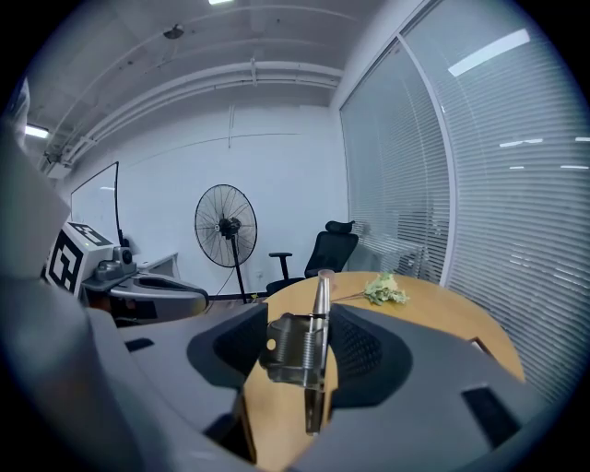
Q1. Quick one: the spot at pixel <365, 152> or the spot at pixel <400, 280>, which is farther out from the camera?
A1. spot at pixel <365, 152>

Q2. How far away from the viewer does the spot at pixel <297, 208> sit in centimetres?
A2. 165

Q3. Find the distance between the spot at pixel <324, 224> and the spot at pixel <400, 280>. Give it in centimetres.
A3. 115

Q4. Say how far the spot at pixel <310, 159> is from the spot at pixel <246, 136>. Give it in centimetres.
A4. 85

